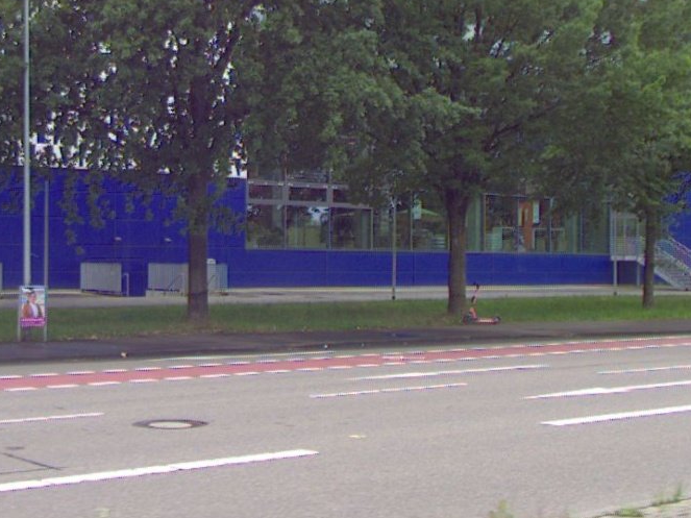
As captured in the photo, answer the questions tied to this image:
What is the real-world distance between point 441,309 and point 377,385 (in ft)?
62.5

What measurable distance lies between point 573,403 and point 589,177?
2482 cm

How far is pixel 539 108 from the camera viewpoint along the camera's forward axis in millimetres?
31922

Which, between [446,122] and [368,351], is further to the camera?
[446,122]

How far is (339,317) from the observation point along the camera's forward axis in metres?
30.0

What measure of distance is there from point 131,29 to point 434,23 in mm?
8838

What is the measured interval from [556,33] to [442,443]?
2160 cm

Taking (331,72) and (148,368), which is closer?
(148,368)

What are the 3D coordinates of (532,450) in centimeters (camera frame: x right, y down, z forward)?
(138, 141, 836)

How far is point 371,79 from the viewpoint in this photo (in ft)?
81.4

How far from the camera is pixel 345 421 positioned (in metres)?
10.1

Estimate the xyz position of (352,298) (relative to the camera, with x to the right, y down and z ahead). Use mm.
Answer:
(156, 1333, 36568)

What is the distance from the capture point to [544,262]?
197ft

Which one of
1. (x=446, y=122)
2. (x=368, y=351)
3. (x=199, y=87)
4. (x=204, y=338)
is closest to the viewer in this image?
(x=368, y=351)

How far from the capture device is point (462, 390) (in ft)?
43.2

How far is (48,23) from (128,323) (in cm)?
774

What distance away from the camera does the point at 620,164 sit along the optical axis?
35898 millimetres

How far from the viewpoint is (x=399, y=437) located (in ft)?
29.7

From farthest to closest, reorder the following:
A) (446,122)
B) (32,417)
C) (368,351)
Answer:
1. (446,122)
2. (368,351)
3. (32,417)

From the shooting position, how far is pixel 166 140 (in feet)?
85.2

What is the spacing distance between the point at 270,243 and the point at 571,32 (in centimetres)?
2108

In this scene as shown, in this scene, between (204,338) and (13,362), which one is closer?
(13,362)

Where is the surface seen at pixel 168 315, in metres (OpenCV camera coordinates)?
(-4.66, 1.43, 26.74)
